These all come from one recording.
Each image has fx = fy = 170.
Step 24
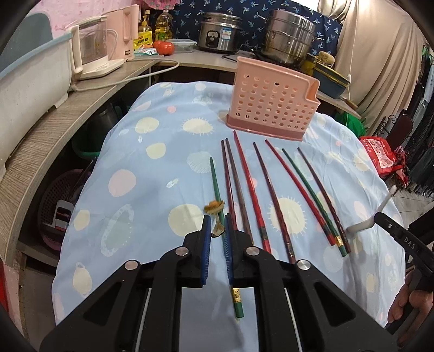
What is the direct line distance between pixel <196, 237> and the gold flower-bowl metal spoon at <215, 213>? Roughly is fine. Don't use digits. Five inches
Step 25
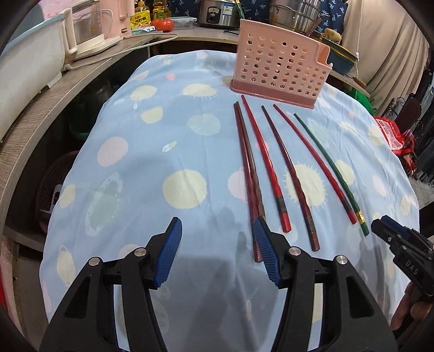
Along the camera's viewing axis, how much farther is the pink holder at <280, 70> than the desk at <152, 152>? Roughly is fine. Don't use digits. Two inches
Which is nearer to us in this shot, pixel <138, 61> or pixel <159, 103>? Pixel <159, 103>
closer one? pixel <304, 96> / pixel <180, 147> Pixel <180, 147>
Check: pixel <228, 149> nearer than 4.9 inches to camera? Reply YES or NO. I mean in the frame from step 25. NO
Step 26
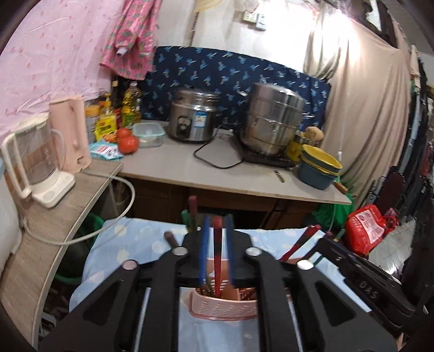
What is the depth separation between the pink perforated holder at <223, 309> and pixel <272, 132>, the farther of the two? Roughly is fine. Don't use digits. Twenty inches
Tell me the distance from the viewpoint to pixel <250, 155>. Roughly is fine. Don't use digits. Twenty-nine inches
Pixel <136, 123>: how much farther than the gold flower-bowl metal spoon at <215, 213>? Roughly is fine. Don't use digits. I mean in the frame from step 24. Four inches
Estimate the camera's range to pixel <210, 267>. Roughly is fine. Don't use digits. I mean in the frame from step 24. Seven inches
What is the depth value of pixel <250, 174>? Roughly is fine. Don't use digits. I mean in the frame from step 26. Twenty-seven inches
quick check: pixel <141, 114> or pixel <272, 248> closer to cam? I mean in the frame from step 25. Pixel <272, 248>
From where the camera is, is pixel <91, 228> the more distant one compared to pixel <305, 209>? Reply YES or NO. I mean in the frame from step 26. NO
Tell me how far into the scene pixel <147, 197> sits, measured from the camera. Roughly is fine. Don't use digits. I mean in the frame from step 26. Twenty-eight inches
